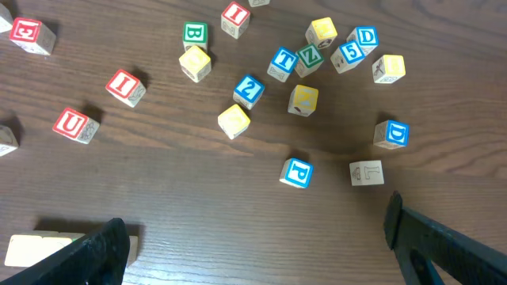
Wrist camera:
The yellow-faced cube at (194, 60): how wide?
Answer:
Around 3.8 centimetres across.
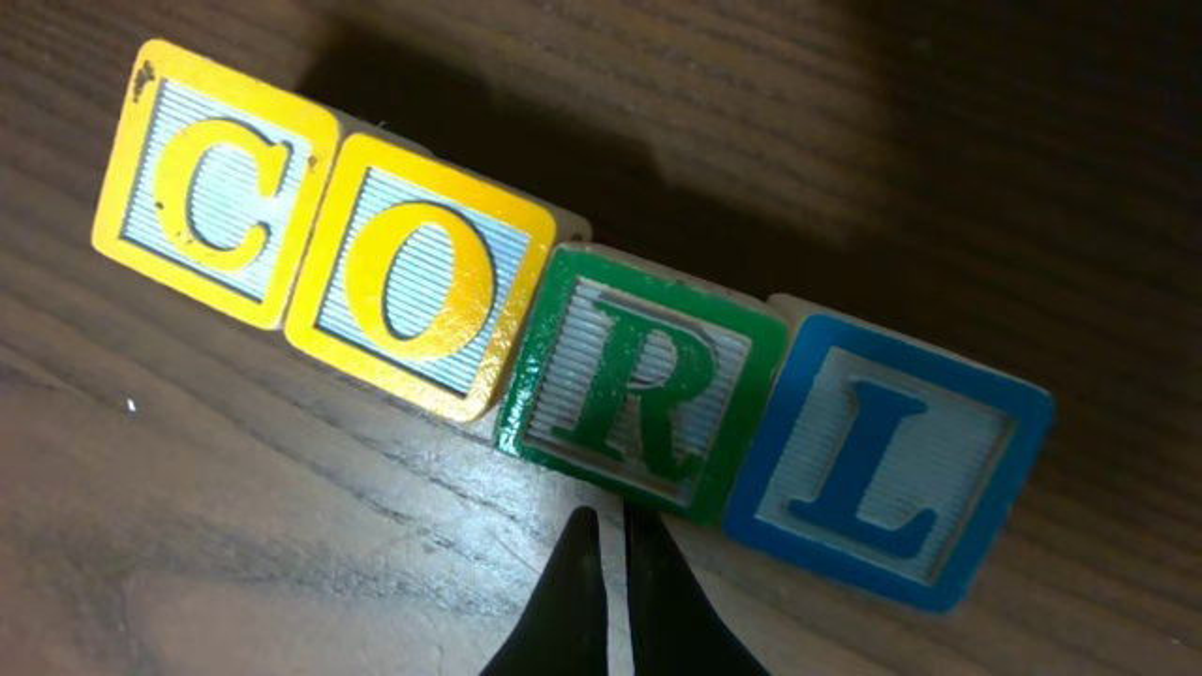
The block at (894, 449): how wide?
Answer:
Around 3.0 centimetres across.
